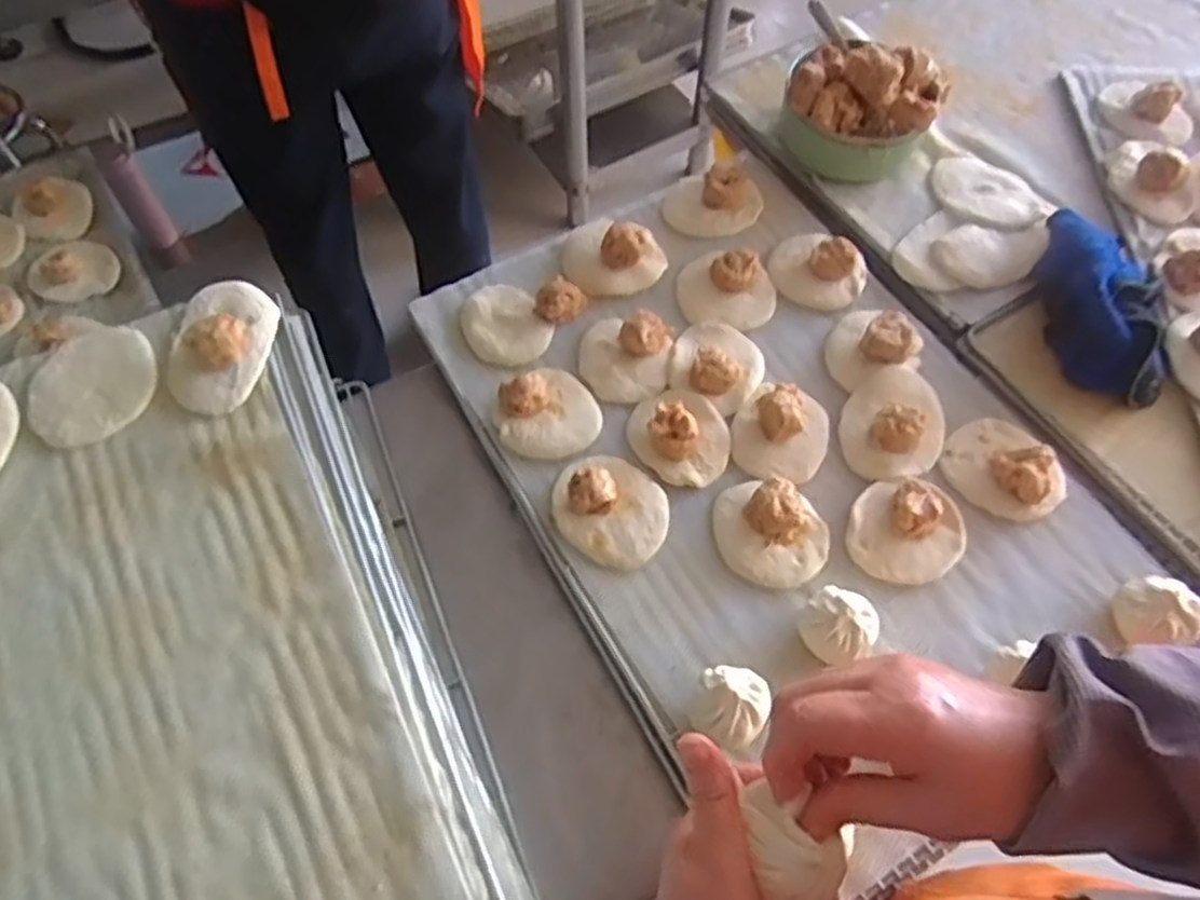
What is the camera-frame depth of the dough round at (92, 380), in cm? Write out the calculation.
Edges: (27, 387), (156, 387)
True span parallel to the image plane ≈ 9.7 cm
Span in pixels = 156 - 27 = 129 px
Focal length ≈ 840 px
Depth = focal length · true span / span in pixels = 840 · 9.7 / 129 = 63.2 cm
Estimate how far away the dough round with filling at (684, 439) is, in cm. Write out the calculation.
Edges: (626, 439), (730, 439)
True span parallel to the image plane ≈ 8.5 cm
Span in pixels = 730 - 626 = 104 px
Depth = focal length · true span / span in pixels = 840 · 8.5 / 104 = 68.7 cm
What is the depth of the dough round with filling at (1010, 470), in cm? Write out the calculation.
Edges: (948, 436), (1059, 505)
True span parallel to the image plane ≈ 10.5 cm
Span in pixels = √((1059 - 948)² + (505 - 436)²) = 131 px
Depth = focal length · true span / span in pixels = 840 · 10.5 / 131 = 67.3 cm
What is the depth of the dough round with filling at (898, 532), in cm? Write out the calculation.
Edges: (844, 532), (967, 532)
True span parallel to the image plane ≈ 9.4 cm
Span in pixels = 967 - 844 = 123 px
Depth = focal length · true span / span in pixels = 840 · 9.4 / 123 = 64.2 cm
